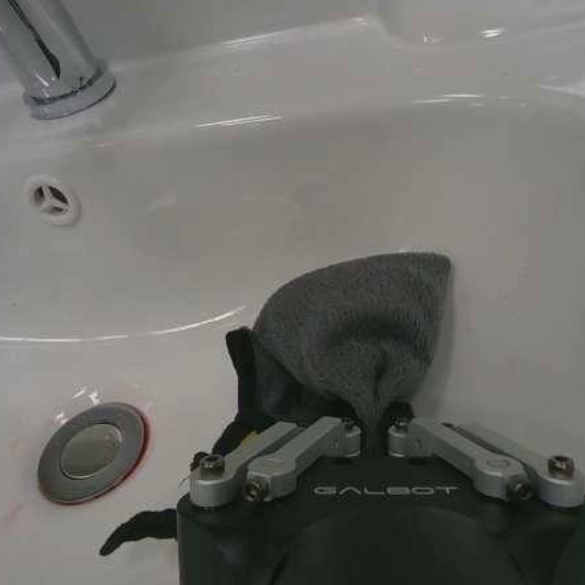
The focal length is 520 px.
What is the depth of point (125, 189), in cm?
26.4
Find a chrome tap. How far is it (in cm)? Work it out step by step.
Location: (16, 3)
Edge pixels: (1, 47), (63, 8)
Span in pixels = sqrt((63 - 1)^2 + (47 - 8)^2) = 73 px
Real span: about 3.7 cm
Depth = focal length * real span / span in pixels = 520 * 3.7 / 73 = 26.4 cm
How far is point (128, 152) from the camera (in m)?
0.255
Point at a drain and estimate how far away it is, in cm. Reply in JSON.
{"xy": [51, 198], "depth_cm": 27.1}
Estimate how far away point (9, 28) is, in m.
0.256
